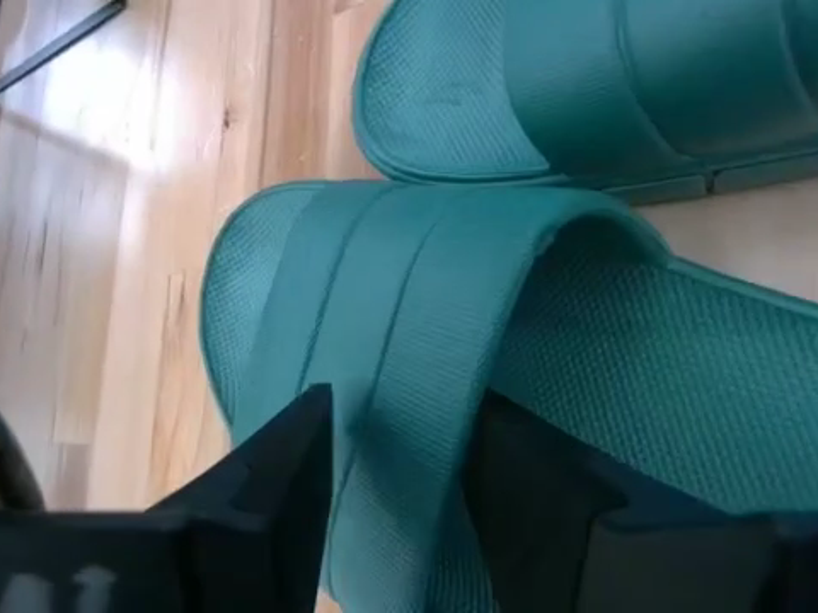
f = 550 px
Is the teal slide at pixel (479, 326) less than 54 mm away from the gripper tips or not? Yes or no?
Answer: Yes
